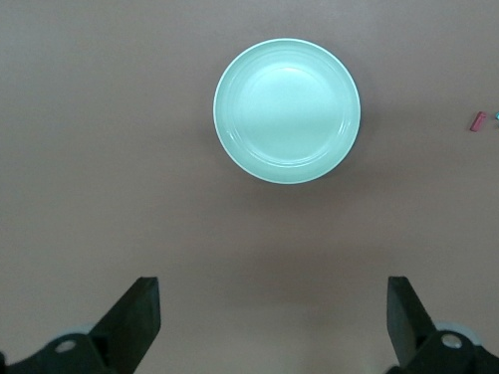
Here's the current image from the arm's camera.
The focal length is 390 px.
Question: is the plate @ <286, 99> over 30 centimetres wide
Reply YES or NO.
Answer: NO.

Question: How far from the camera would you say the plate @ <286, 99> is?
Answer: 53.5 centimetres.

